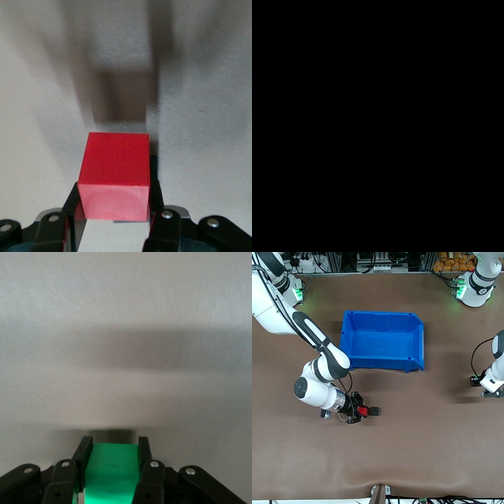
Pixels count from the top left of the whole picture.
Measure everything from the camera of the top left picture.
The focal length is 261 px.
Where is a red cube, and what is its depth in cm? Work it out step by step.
Location: (115, 174)
Edges: (113, 133), (113, 220)
Size in pixels = 220 - 133 = 87 px
True size ≈ 4.7 cm
Depth = focal length × true size / size in pixels = 261 × 4.7 / 87 = 14.1 cm
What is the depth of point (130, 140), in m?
0.149
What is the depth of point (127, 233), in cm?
27.9
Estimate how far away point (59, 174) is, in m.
0.218
